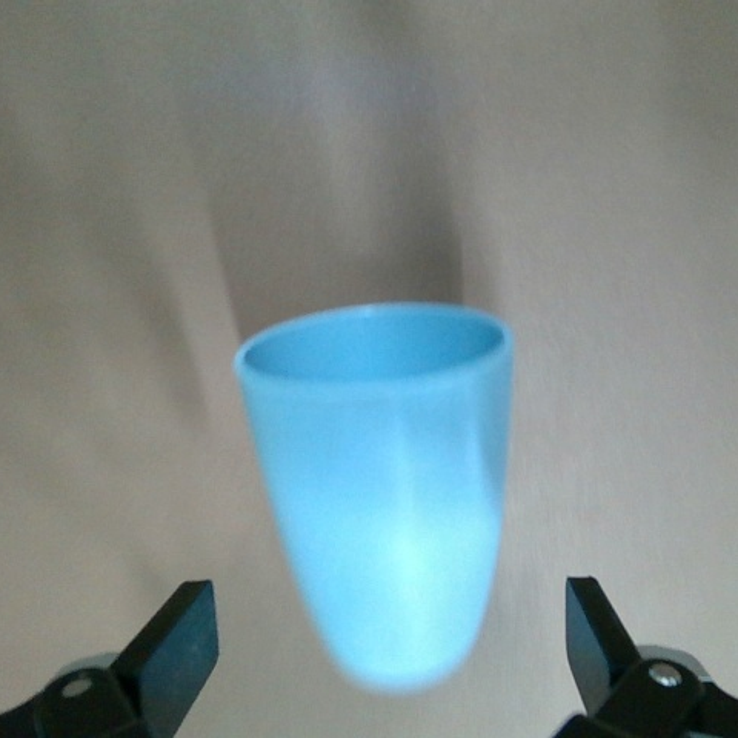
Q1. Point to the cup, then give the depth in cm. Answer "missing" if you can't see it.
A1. (x=374, y=508), 14 cm

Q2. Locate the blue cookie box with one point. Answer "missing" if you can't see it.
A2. missing

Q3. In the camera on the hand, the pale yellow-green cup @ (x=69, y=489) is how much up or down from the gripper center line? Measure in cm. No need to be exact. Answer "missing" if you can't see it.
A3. missing

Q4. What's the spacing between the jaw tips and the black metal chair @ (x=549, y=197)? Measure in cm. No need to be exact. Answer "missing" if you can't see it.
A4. missing

